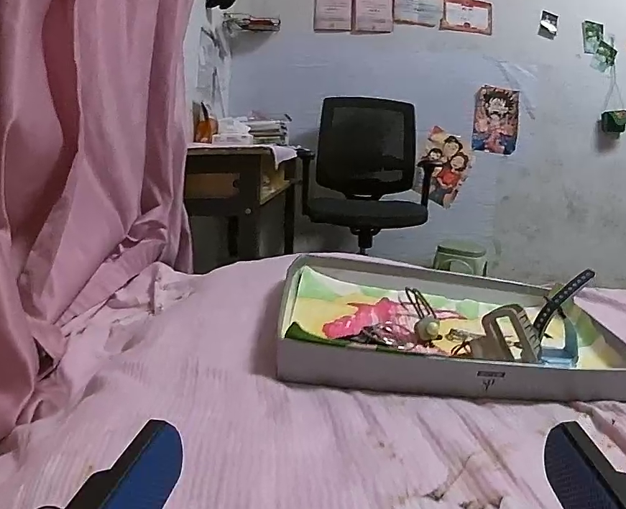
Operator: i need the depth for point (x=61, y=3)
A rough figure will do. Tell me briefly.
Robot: Point (x=61, y=3) lies at roughly 457 millimeters from the camera.
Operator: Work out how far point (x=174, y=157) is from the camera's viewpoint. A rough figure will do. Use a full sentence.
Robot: From where the picture was taken, point (x=174, y=157) is about 1037 millimeters away.
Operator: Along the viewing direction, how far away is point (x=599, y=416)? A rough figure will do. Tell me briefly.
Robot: The range from the camera to point (x=599, y=416) is 275 millimeters.
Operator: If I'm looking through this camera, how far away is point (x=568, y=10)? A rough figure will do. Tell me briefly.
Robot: The camera depth at point (x=568, y=10) is 1951 millimeters.
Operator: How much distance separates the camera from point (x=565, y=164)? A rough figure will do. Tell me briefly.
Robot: Point (x=565, y=164) lies at roughly 2152 millimeters from the camera.
